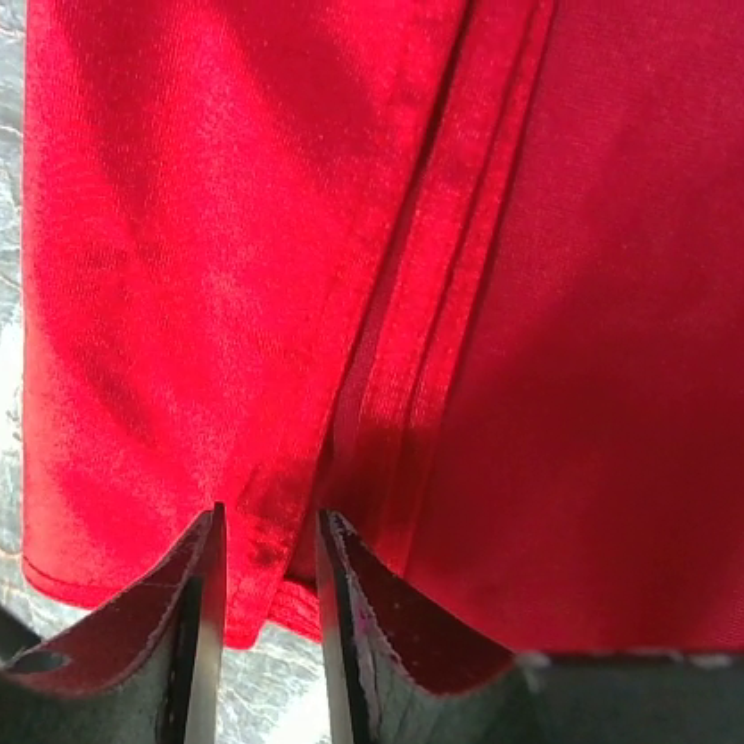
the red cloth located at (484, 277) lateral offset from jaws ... 3.8 centimeters to the right
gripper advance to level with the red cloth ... 1.8 centimeters
